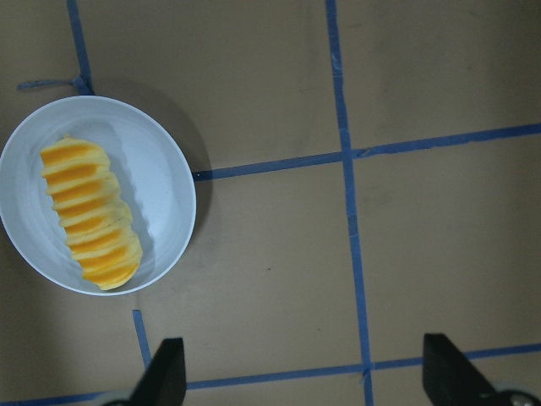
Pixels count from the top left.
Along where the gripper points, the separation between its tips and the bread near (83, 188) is 21.3 cm.
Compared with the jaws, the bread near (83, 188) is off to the left.
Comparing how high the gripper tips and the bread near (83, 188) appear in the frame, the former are lower.
